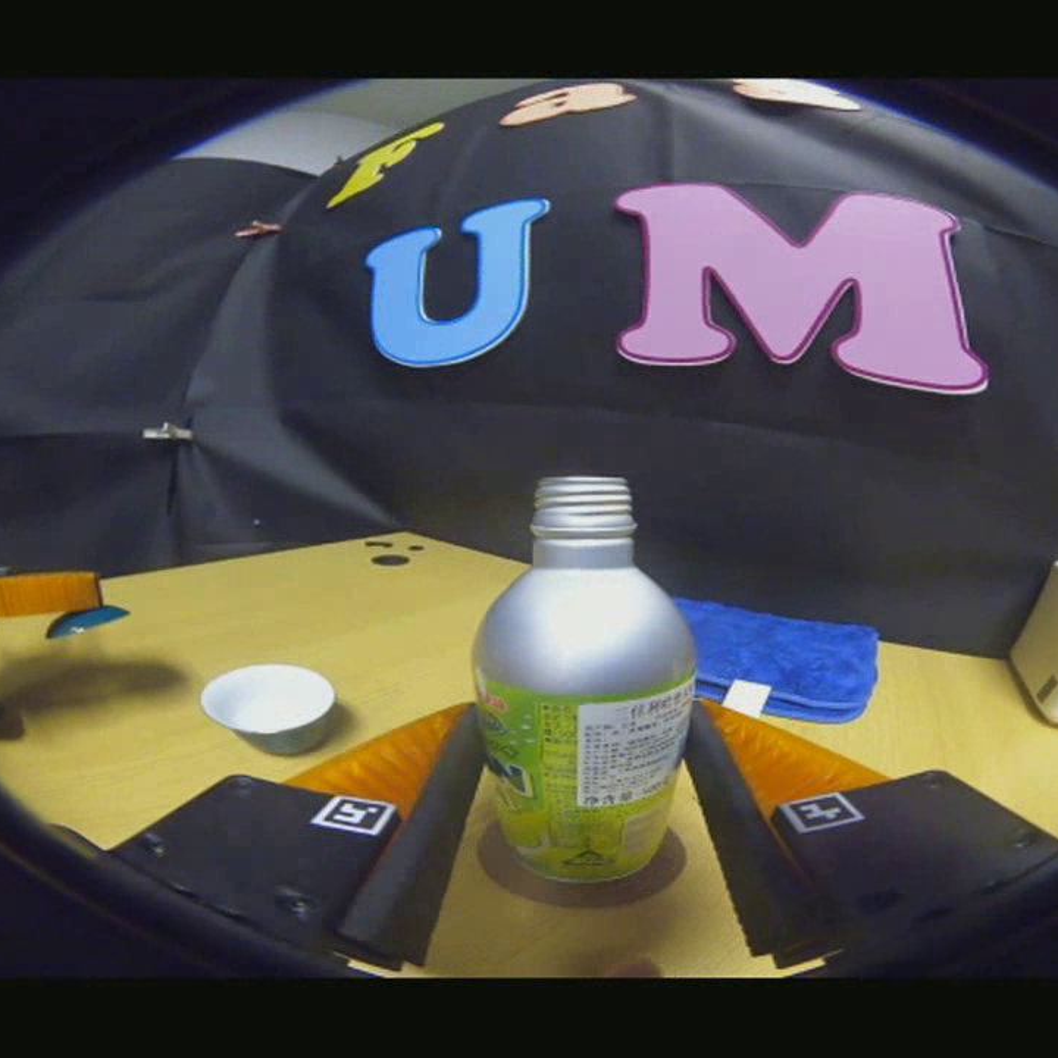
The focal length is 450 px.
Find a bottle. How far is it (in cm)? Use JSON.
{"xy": [582, 691], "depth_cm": 10.1}
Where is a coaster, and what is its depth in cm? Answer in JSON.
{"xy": [654, 875], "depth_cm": 14.9}
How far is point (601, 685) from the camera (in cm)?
10.2
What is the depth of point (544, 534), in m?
0.116
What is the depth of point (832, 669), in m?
0.329
